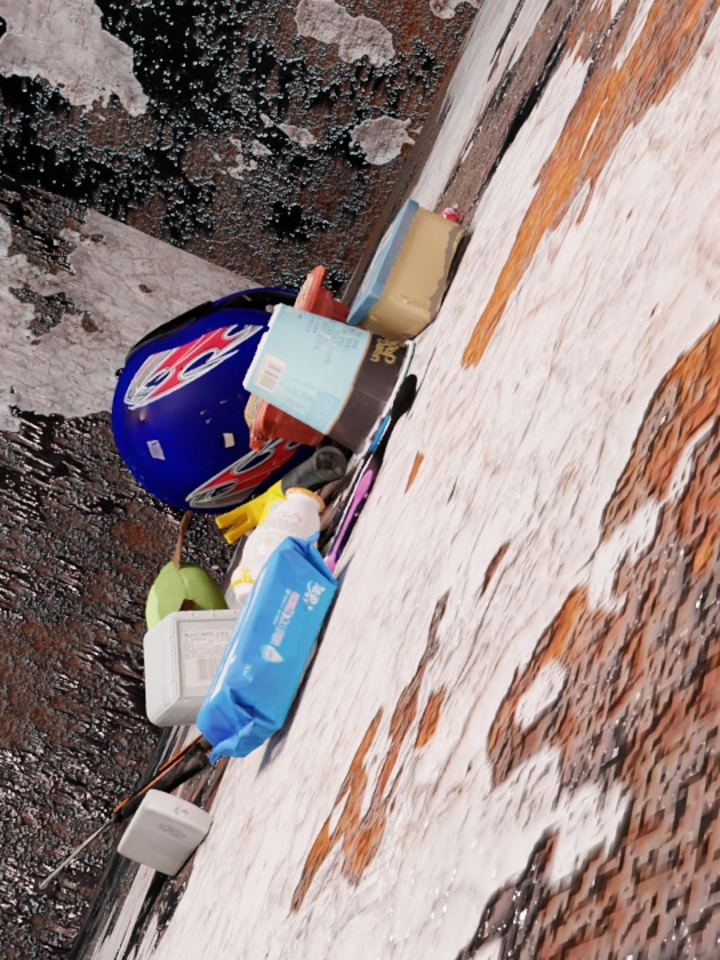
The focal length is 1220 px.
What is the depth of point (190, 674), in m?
1.008
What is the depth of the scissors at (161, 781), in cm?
113.0
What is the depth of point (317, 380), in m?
0.981
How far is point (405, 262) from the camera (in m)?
0.994
